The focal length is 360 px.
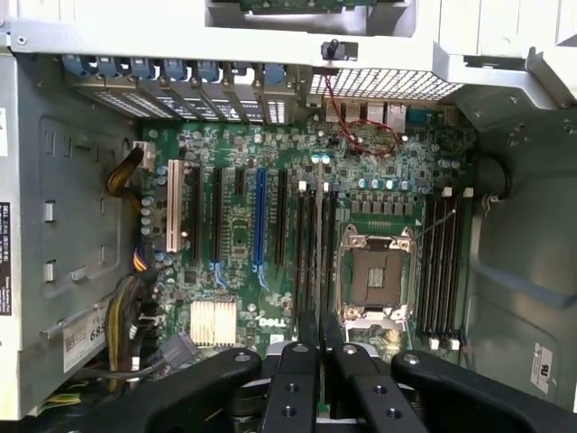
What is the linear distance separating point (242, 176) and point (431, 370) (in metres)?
0.269

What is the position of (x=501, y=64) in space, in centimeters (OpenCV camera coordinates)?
(12.7, -9.3, 20.8)

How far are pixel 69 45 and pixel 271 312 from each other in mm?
267

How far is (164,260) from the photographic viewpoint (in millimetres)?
346

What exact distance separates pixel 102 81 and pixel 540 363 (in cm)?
36.1

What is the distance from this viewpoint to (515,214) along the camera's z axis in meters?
0.292

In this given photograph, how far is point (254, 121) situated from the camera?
324mm

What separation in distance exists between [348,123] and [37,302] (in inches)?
10.99

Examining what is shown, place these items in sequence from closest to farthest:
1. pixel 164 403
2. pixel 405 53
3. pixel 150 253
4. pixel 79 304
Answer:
pixel 164 403, pixel 405 53, pixel 79 304, pixel 150 253

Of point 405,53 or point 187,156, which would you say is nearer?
point 405,53

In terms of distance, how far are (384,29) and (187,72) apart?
225 mm

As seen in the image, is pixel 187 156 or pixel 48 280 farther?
pixel 187 156

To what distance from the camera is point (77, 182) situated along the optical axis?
254 millimetres

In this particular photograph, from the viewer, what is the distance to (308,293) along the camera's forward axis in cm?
34.9

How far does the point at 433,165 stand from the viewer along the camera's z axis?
343 mm

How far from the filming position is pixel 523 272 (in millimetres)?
280

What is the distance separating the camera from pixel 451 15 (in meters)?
0.353

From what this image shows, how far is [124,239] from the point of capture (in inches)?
13.05

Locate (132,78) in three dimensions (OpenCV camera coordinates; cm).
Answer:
(-10.1, -9.2, 22.9)

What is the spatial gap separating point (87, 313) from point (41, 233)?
3.33 inches

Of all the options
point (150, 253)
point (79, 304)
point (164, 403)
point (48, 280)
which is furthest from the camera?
point (150, 253)

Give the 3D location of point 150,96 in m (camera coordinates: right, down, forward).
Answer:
(-0.100, -0.091, 0.256)

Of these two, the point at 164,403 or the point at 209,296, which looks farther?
the point at 209,296
